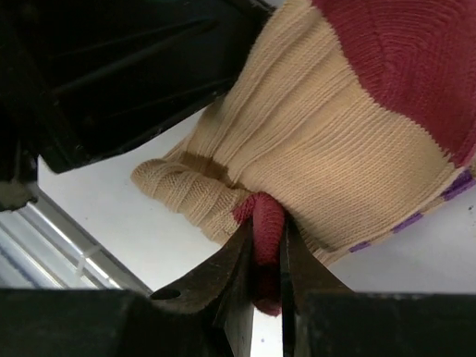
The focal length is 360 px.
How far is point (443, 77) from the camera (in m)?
0.10
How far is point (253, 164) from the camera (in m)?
0.14
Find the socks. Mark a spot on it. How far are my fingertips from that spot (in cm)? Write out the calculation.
Where the fingertips would meet: at (269, 227), depth ≈ 14.9 cm
Socks: at (349, 138), depth ≈ 12.0 cm
Forward = object depth - fingertip depth = 12.0 - 14.9 = -2.9 cm
Right of the fingertips ≈ 2.7 cm
Down from the fingertips ≈ -3.3 cm
Total distance = √(forward² + right² + down²) = √((-2.9)² + 2.7² + (-3.3)²) = 5.2 cm
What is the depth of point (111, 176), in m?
0.20
